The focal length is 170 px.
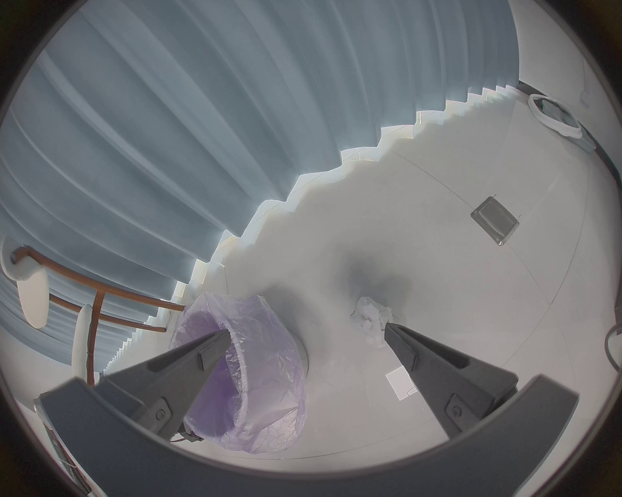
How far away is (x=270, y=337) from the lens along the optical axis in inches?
9.28

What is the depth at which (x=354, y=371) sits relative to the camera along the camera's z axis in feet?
1.040

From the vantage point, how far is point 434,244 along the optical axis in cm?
35.8

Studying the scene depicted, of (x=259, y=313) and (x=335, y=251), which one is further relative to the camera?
(x=335, y=251)

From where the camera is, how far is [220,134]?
1.227 ft

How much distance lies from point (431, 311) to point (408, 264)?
0.123m

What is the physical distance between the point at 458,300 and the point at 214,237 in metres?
0.827

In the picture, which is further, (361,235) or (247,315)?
(361,235)

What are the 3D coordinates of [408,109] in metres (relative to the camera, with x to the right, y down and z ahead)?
(0.386, -0.547, 0.476)

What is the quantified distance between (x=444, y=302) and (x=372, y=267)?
0.190 m

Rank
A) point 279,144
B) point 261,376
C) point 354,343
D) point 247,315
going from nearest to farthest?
point 261,376, point 247,315, point 354,343, point 279,144

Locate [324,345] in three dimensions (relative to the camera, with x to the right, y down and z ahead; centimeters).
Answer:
(3.6, 23.3, 37.0)

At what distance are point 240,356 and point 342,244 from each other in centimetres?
37.0

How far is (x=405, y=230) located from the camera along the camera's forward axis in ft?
1.334

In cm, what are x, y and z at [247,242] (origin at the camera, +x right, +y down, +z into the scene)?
(-24.5, -2.8, 64.7)

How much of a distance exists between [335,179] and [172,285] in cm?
91.5

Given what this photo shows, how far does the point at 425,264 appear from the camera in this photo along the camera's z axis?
350mm

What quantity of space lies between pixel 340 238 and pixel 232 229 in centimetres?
39.2

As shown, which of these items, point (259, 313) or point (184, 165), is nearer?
point (259, 313)

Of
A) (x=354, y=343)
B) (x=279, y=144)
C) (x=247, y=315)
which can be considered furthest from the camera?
(x=279, y=144)

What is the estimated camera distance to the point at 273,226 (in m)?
0.620

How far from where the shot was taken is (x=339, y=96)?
0.400 m

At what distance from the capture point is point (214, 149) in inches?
16.91
